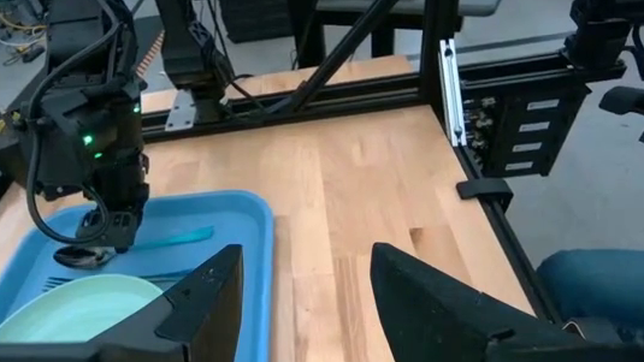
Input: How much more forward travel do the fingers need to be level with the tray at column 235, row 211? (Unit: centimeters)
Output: ~39.1 centimeters
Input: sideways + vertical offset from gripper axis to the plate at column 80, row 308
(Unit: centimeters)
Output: 23.1 centimeters left; 21.6 centimeters down
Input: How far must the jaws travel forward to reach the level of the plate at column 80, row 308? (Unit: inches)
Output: ~10.9 inches
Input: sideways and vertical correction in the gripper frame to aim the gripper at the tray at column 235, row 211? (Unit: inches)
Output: 2.4 inches left; 5.6 inches down
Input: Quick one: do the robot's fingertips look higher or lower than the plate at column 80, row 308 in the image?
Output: higher
